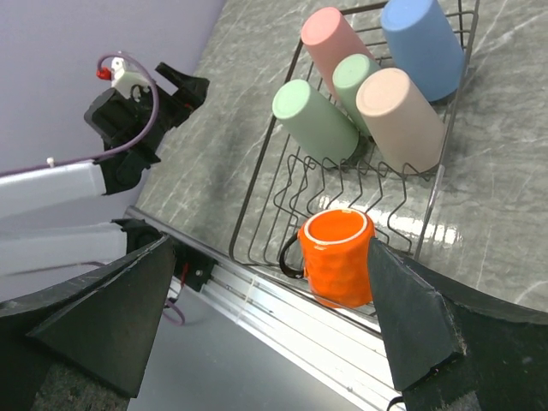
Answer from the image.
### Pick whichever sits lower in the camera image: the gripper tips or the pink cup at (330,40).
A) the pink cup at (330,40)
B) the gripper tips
B

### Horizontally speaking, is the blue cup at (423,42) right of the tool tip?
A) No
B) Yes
B

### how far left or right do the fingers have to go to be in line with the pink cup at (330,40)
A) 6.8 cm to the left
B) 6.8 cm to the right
B

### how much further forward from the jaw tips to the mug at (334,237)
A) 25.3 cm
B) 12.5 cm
B

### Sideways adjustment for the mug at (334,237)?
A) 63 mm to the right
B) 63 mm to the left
A

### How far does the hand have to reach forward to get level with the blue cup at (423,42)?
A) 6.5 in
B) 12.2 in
B

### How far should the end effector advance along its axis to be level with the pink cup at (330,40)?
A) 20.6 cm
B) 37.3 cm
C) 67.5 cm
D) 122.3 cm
B

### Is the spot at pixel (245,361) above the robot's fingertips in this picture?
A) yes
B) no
B

